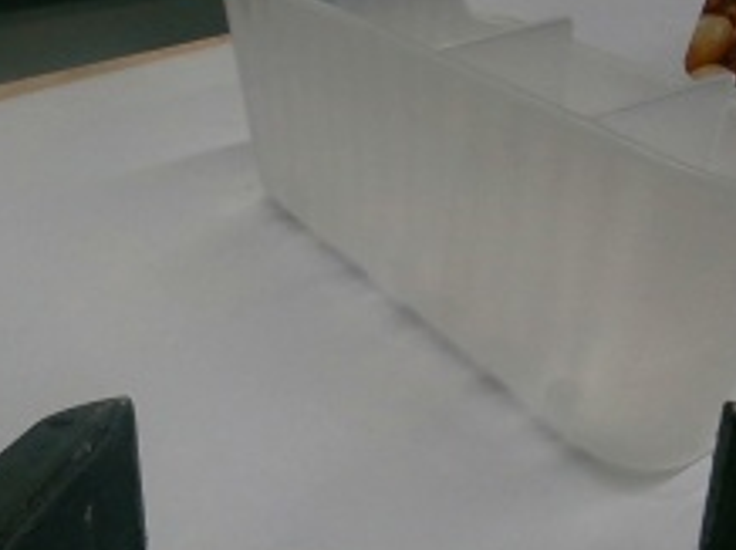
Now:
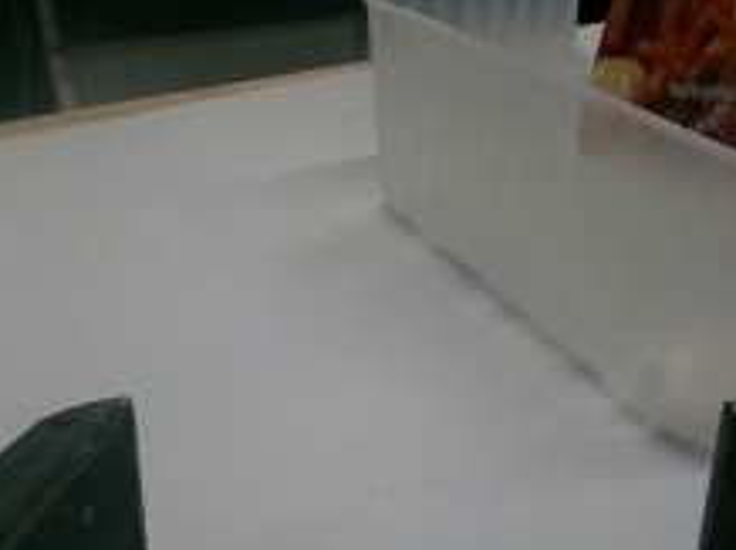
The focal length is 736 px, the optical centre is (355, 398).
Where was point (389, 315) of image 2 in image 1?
[274, 331]
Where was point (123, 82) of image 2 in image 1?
[6, 59]
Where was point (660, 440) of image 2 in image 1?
[574, 458]
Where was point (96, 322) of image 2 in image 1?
out of view
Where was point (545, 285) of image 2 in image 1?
[443, 288]
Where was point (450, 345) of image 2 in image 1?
[344, 363]
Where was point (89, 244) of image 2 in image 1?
out of view
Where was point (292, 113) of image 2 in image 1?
[165, 94]
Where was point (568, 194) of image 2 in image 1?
[458, 187]
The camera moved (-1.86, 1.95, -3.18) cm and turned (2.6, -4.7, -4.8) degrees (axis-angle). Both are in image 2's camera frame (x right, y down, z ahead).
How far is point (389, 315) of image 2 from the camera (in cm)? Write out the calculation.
Same point in image 1: (274, 331)
Lens distortion: small
Without the rotation = (274, 331) rotated by (-2.6, 4.7, 4.8) degrees = (339, 361)
Disparity in x = 339 - 389 = -50 px
Pixels from centre = 339 - 355 = -16 px
Depth = (focal length * move right - pixels from centre * move ahead) / disparity = (736 * (-1.86) - (-16) * (-3.18)) / (-50) = (-1368.96 - 50.88) / (-50) = -1419.84 / (-50) = 28.4 cm
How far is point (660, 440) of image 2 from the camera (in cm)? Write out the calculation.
Same point in image 1: (574, 458)
Lens distortion: small
Without the rotation = (574, 458) rotated by (-2.6, 4.7, 4.8) degrees = (635, 515)
Disparity in y = 515 - 440 = 75 px
Pixels from centre = 515 - 398 = 117 px
Depth = (focal length * move down - pixels from centre * move ahead) / disparity = (736 * 1.95 - 117 * (-3.18)) / 75 = (1435.2 - (-372.06)) / 75 = 1807.26 / 75 = 24.1 cm
